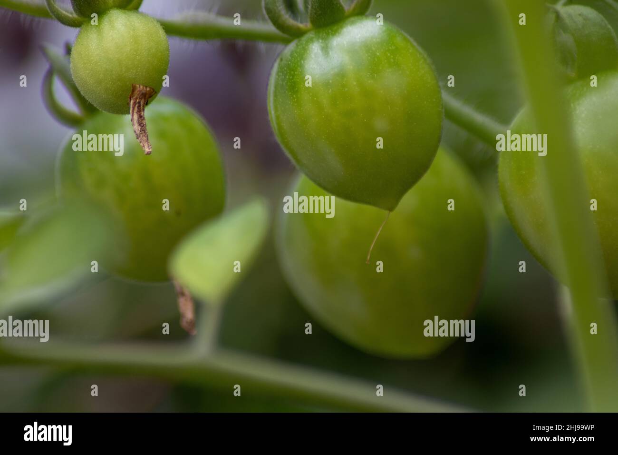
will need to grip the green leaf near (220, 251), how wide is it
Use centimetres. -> about 1.0 cm
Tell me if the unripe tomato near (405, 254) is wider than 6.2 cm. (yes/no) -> no
